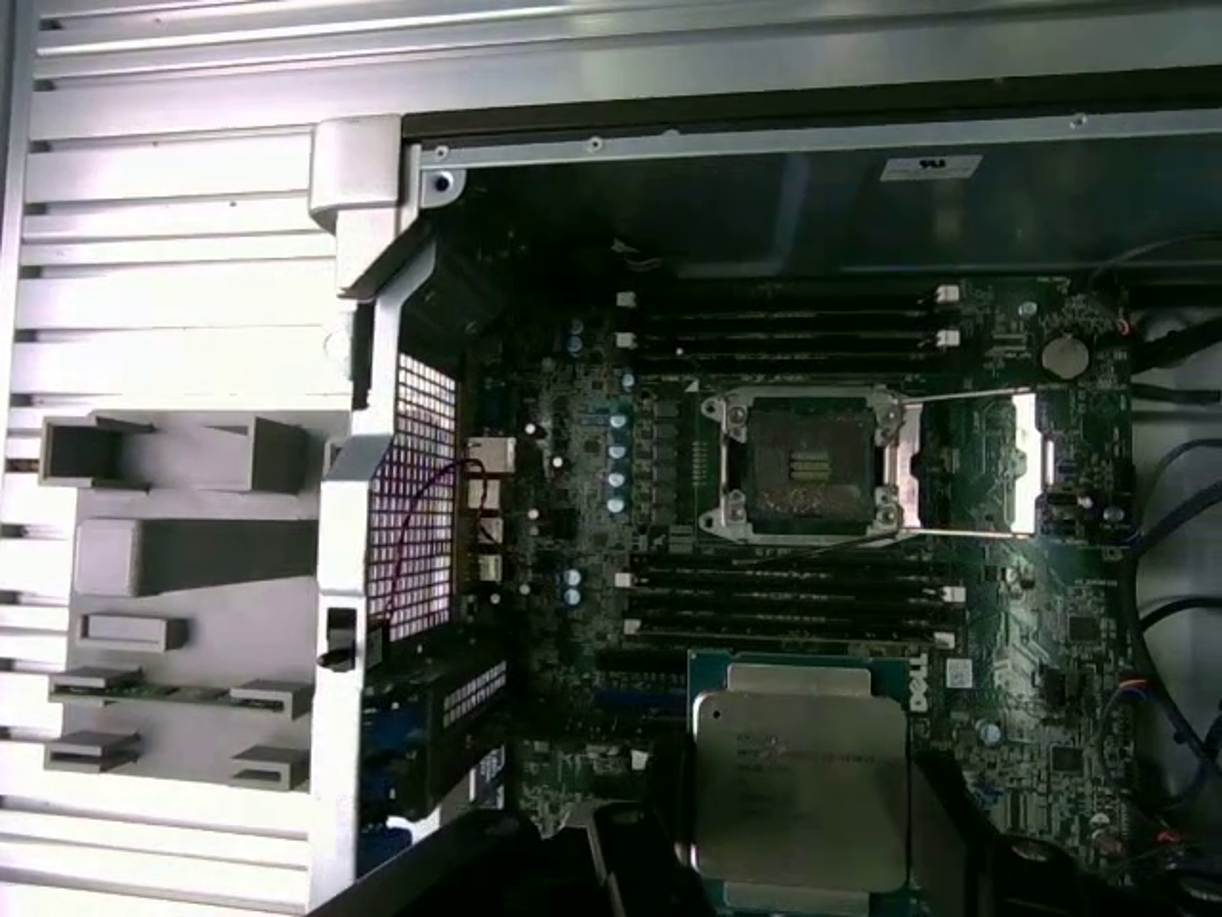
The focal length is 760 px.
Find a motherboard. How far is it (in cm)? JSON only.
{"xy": [867, 482], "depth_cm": 34.1}
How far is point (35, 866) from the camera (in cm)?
41.3
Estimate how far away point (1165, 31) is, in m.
0.349
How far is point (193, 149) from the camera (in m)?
0.429
